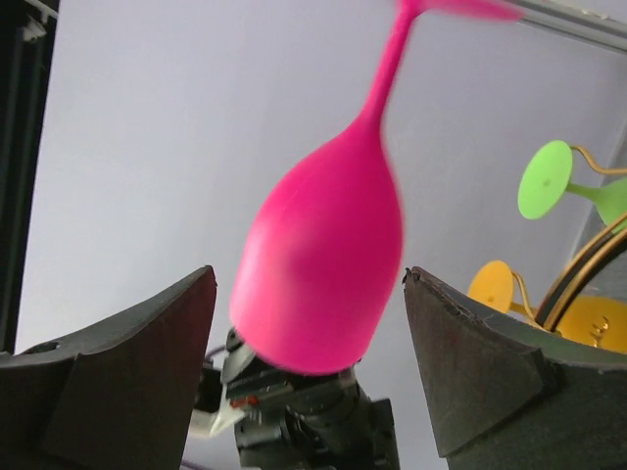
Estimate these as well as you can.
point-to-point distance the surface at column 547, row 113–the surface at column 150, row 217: 721 mm
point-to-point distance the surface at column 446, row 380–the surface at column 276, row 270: 84 mm
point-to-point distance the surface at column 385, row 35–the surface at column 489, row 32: 174 mm
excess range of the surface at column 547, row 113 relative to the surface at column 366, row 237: 494 mm
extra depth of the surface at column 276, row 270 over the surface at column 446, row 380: 61 mm
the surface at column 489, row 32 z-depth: 633 mm
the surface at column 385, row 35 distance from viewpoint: 631 mm
